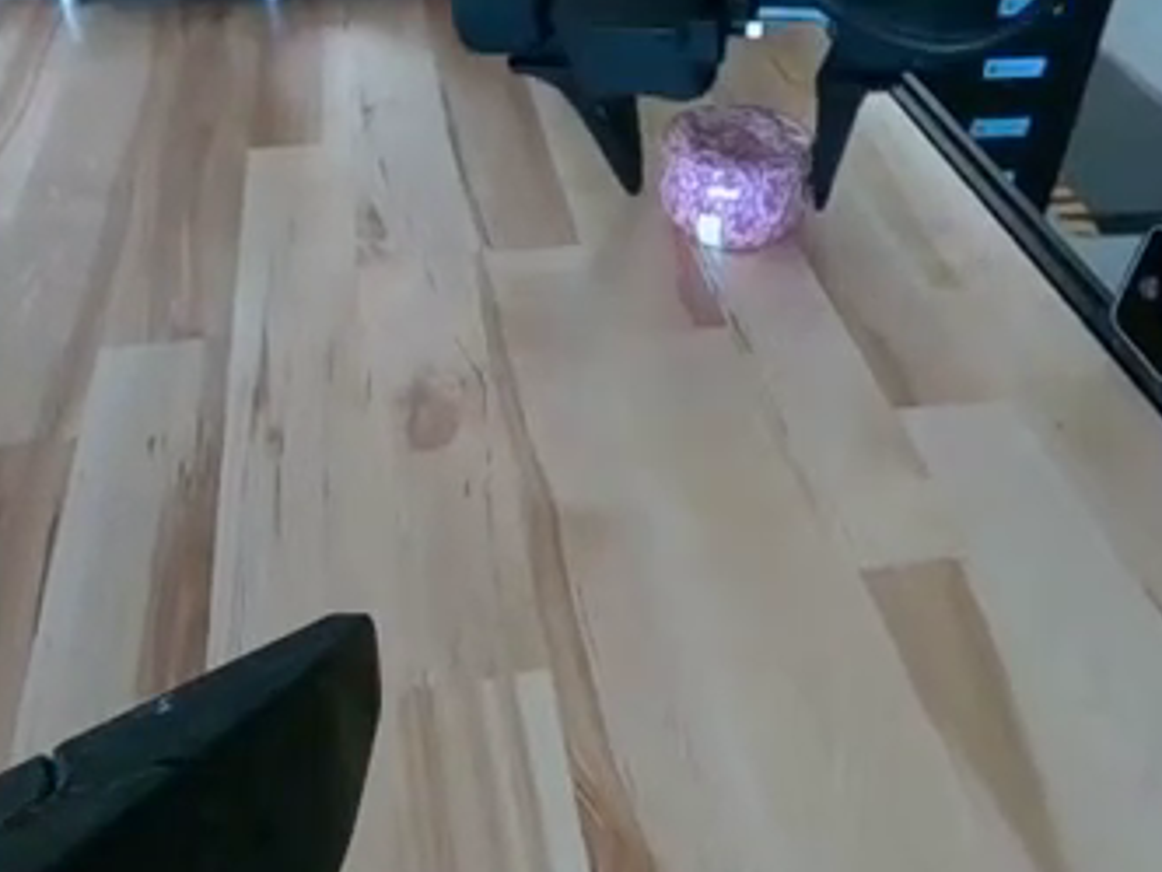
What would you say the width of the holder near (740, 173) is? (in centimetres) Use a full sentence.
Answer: The breadth of the holder near (740, 173) is about 5.6 cm.
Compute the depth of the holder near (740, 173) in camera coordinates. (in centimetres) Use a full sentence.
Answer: The holder near (740, 173) is at a depth of 44.2 cm.
